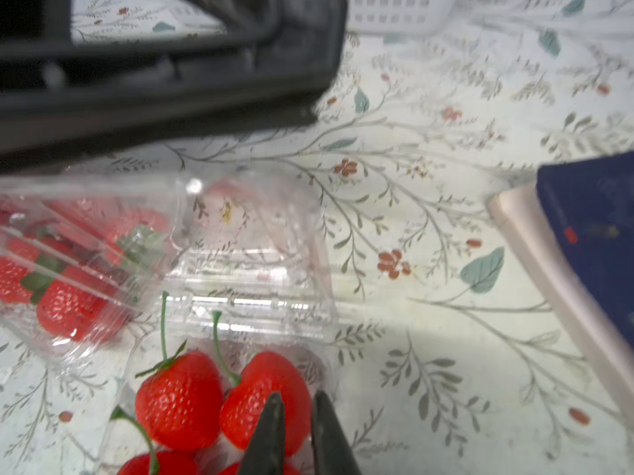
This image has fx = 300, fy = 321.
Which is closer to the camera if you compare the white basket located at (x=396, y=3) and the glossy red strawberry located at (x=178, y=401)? I'd say the glossy red strawberry.
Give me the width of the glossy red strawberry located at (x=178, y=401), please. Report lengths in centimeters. Probably around 3.9 cm.
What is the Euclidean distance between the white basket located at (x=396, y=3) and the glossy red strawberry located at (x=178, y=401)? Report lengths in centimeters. Roughly 29.8 cm in a straight line.
